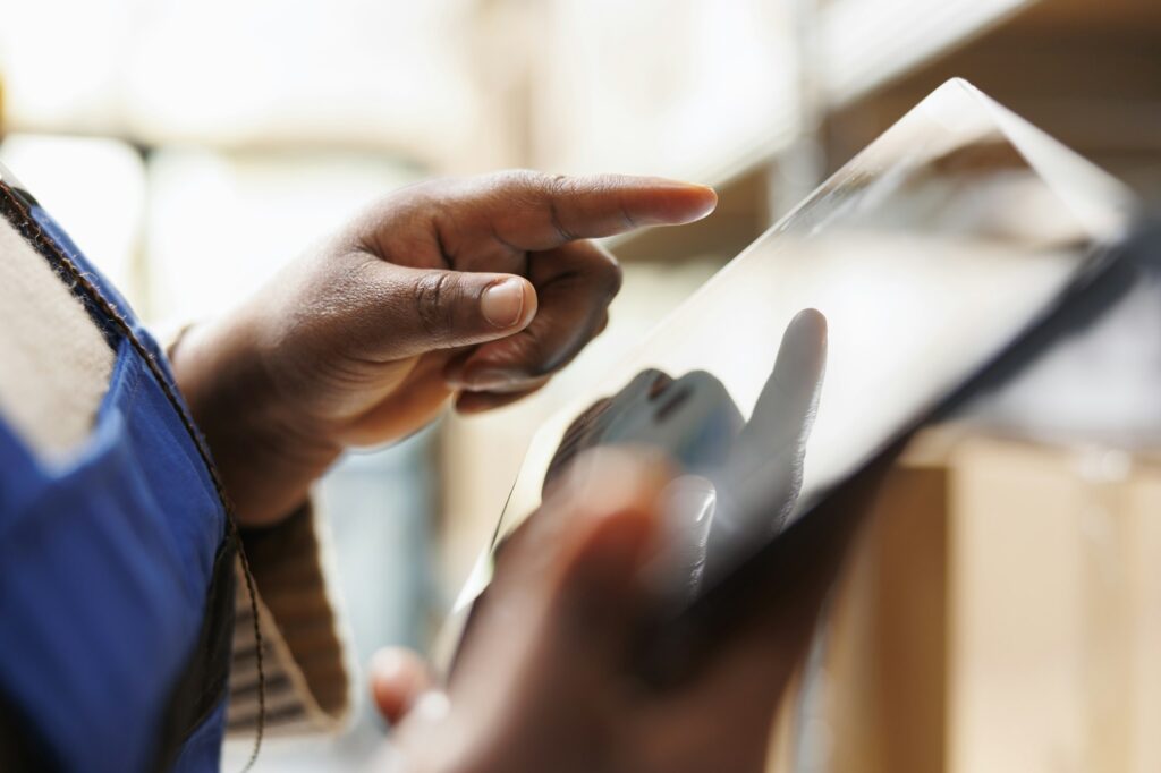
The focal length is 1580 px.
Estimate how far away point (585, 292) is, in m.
0.513
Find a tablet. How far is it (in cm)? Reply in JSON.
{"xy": [842, 336], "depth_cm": 41.4}
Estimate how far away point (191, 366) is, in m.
0.549
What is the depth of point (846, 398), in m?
0.388
